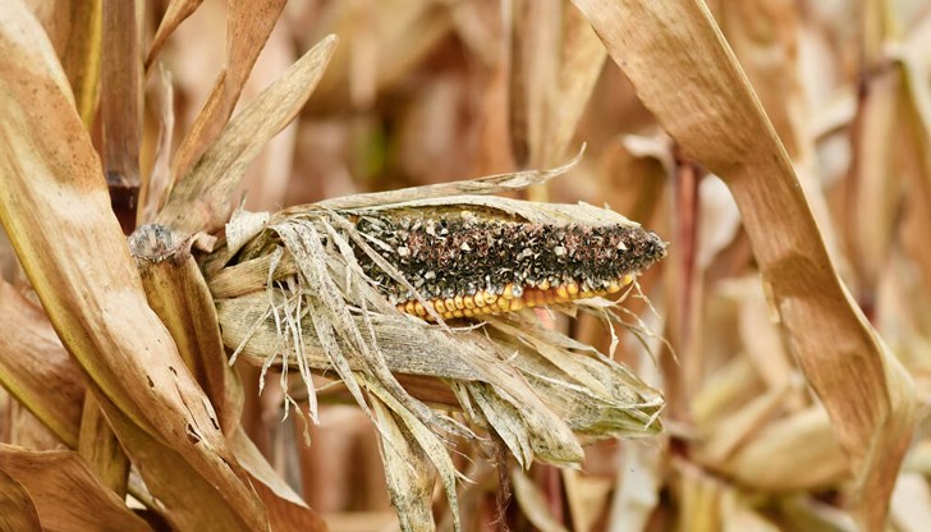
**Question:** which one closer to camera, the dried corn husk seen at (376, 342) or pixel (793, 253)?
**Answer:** The dried corn husk seen at (376, 342).

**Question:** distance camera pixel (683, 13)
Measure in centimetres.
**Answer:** It's roughly 76.9 centimeters from the lens.

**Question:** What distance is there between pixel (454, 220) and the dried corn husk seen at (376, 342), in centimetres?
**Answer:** Around 6.1 centimeters, point to point.

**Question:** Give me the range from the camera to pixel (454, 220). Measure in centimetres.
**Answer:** The camera is 70.7 centimeters from pixel (454, 220).

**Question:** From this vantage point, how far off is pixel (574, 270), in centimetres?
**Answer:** The camera is 68.4 centimeters from pixel (574, 270).

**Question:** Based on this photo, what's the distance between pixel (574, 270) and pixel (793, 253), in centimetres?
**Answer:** Estimated: 18.7 centimeters.

